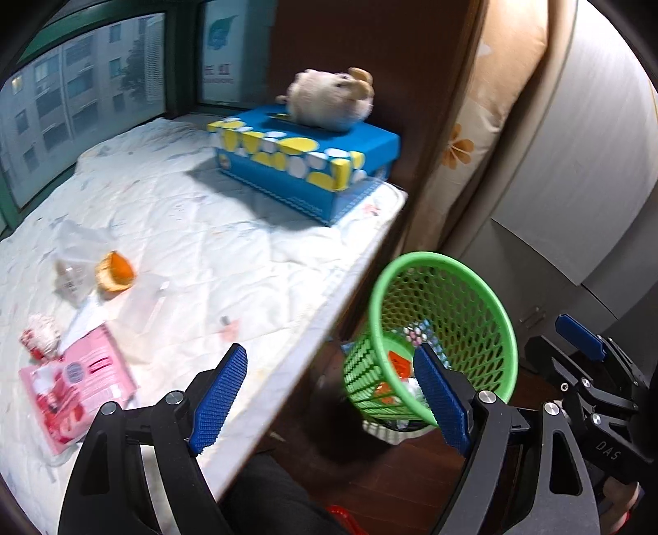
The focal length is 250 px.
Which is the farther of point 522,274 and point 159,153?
point 522,274

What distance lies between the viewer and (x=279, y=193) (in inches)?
11.79

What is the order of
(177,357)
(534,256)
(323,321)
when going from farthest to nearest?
(534,256) → (323,321) → (177,357)

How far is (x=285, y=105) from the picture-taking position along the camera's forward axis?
34.5cm

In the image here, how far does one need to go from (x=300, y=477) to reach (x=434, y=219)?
86.7 centimetres

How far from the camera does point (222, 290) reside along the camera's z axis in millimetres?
225

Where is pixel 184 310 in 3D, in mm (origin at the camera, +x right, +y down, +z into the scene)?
(-132, 28, 207)

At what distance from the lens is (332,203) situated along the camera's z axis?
261 mm

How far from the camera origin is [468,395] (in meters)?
0.072

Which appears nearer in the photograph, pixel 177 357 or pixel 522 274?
pixel 177 357

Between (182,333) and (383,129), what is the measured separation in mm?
370

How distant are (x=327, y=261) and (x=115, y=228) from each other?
0.301 meters

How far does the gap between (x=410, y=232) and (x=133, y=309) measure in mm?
826

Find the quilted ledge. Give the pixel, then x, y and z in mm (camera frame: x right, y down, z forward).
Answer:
[230, 246], at (-105, -36, 258)

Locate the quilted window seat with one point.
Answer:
[197, 230]

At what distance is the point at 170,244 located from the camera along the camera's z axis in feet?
0.823

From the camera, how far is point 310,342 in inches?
8.43

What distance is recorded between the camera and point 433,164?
0.366m

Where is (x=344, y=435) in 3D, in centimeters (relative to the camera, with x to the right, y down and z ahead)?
(4.7, 45.8, 64.6)
